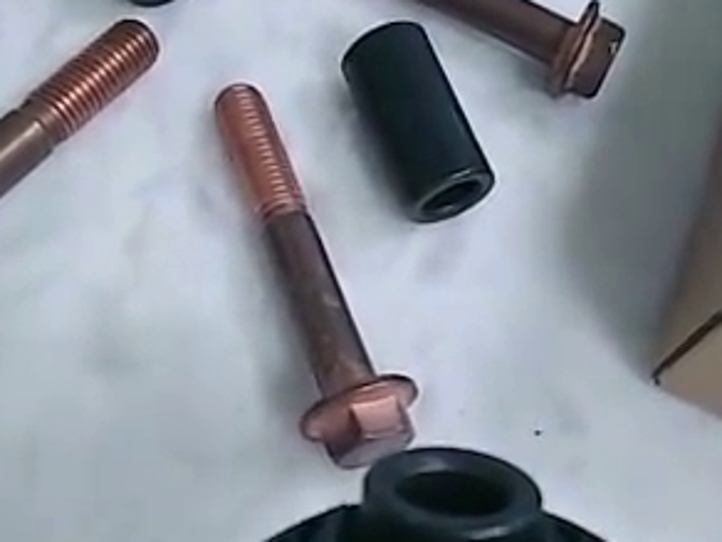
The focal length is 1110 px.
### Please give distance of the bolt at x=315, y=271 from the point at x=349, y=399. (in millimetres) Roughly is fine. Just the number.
28

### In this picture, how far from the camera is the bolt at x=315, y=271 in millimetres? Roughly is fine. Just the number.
198

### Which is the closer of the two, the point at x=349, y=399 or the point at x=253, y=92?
point at x=349, y=399

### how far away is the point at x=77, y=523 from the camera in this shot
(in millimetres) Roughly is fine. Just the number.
182

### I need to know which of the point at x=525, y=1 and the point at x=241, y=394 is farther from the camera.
point at x=525, y=1

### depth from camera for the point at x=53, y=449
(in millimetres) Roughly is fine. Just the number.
187

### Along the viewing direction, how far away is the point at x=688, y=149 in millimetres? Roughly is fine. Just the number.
234

